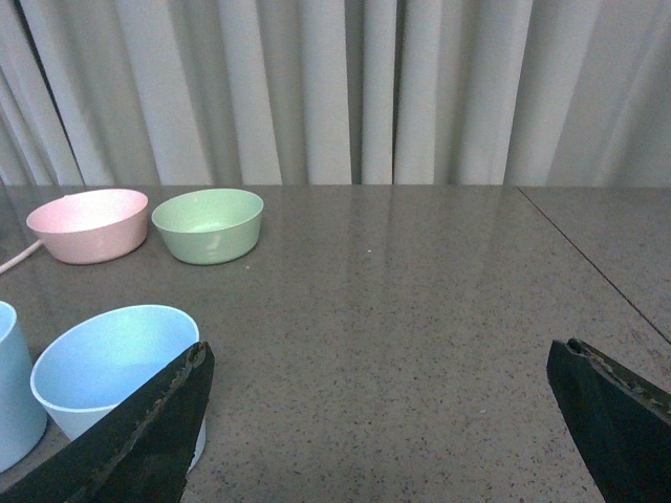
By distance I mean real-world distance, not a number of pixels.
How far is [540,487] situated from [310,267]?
0.27 meters

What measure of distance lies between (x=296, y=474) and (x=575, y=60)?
0.60 m

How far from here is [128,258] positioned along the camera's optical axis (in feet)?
1.45

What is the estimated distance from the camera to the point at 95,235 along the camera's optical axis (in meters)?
0.41

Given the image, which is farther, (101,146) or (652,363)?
(101,146)

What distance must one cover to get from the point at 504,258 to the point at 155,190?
50.0 cm

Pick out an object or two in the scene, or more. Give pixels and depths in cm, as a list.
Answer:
- curtain [367,85]: 57.2 cm

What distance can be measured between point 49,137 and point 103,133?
7.2cm

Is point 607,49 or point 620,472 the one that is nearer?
point 620,472

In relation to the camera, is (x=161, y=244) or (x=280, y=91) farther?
(x=280, y=91)

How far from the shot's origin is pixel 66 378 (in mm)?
214

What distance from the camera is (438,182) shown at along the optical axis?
0.66 meters

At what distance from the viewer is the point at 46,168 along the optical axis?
642 millimetres

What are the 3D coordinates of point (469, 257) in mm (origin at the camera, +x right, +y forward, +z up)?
(140, 440, -1)

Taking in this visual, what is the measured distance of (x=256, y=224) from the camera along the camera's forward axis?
439mm

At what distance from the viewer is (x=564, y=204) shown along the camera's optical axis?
55.6cm

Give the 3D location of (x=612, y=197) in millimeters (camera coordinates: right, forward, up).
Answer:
(385, 575, 82)

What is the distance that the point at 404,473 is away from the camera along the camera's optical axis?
0.23 metres
